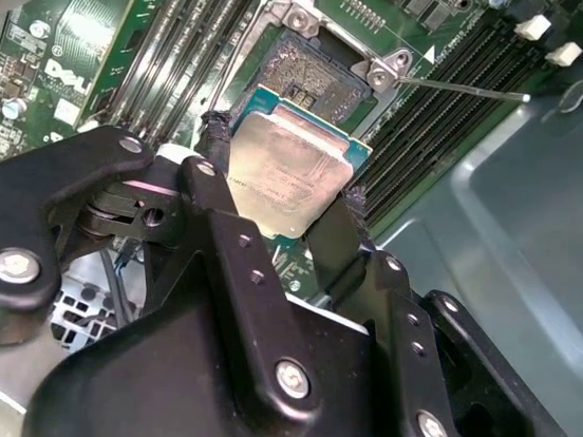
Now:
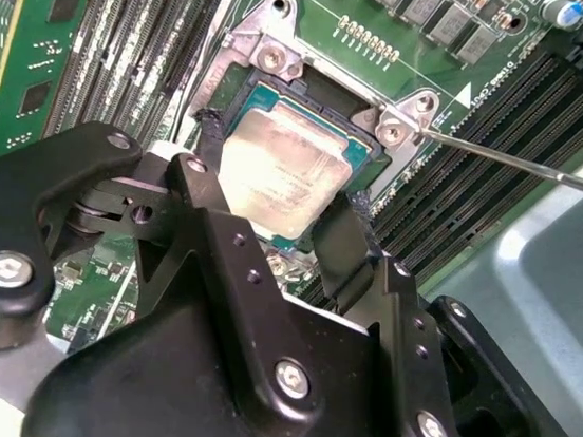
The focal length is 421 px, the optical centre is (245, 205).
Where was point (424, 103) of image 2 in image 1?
[401, 59]
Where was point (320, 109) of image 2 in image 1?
[329, 59]
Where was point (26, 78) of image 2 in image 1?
[134, 23]
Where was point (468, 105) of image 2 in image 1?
[432, 61]
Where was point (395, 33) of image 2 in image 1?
[383, 7]
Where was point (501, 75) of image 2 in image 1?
[455, 40]
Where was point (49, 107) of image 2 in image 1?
[136, 50]
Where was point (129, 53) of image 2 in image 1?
[198, 13]
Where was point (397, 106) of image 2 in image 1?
[383, 59]
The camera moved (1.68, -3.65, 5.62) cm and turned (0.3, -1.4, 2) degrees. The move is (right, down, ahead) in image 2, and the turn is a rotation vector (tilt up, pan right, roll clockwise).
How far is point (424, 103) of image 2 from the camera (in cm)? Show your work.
Match in image 1: (401, 59)
Lens distortion: small
With the camera's turn undone = (401, 59) rotated by (-0.3, 1.4, -2) degrees = (407, 55)
Disparity in y = 55 − 103 = -48 px
Pixels from centre = 55 − 205 = -150 px
Depth = (focal length × move down − pixels from centre × move ahead) ÷ disparity = (421 × (-3.65) − (-150) × 5.62) ÷ (-48) = (-1536.65 − (-843)) ÷ (-48) = -693.65 ÷ (-48) = 14.5 cm
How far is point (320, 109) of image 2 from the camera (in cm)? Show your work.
Match in image 1: (329, 59)
Lens distortion: small
With the camera's turn undone = (329, 59) rotated by (-0.3, 1.4, -2) degrees = (334, 58)
Disparity in y = 58 − 109 = -51 px
Pixels from centre = 58 − 205 = -147 px
Depth = (focal length × move down − pixels from centre × move ahead) ÷ disparity = (421 × (-3.65) − (-147) × 5.62) ÷ (-51) = (-1536.65 − (-826.14)) ÷ (-51) = -710.51 ÷ (-51) = 13.9 cm
